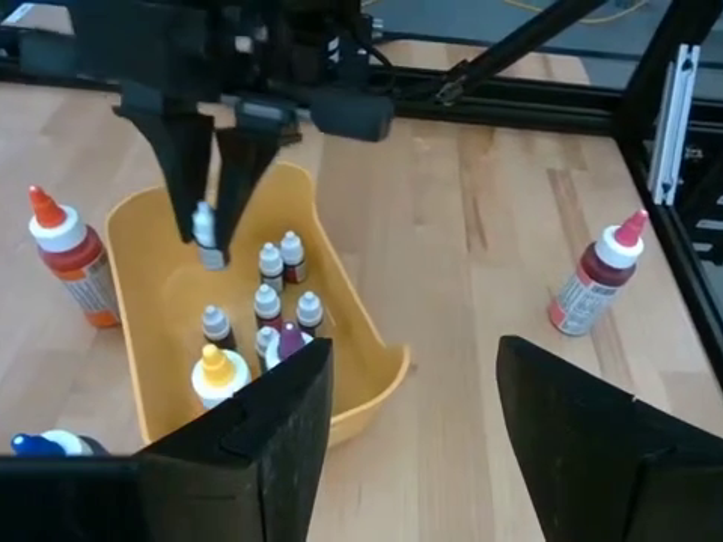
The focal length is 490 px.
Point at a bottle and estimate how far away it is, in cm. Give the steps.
Pixel: (610, 255)
Edge pixels: (582, 256), (621, 285)
Size in pixels = sqrt((621 - 582)**2 + (285 - 256)**2) = 49 px
Physical size ~ 3.2 cm
Depth = focal length * physical size / size in pixels = 490 * 3.2 / 49 = 32.0 cm
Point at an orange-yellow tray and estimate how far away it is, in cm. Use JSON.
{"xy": [166, 285], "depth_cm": 37.4}
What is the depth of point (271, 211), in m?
0.385
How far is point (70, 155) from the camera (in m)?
0.464
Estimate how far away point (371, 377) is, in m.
0.336
